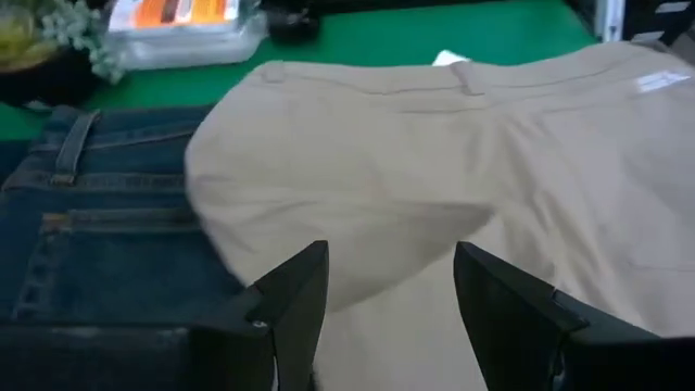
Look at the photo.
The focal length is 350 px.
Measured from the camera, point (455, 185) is 272 millimeters away.
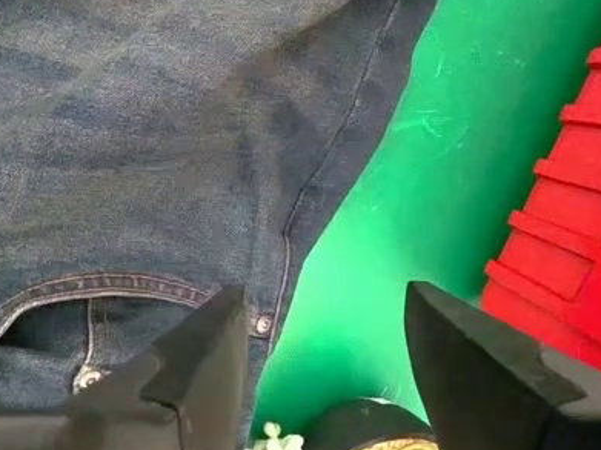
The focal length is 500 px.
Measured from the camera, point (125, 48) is 163 millimeters away.
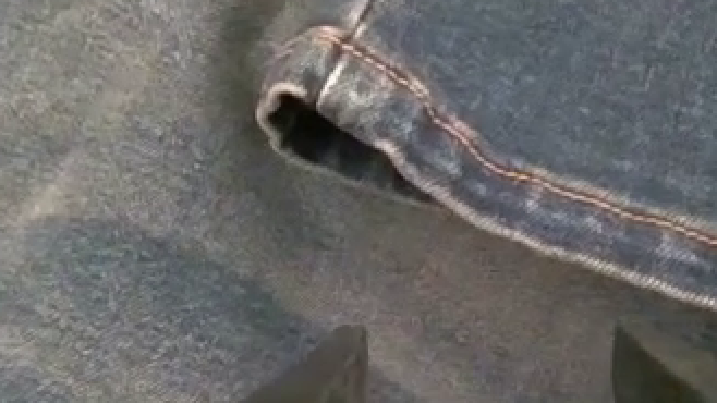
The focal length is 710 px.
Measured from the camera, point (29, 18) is 189 millimeters away.
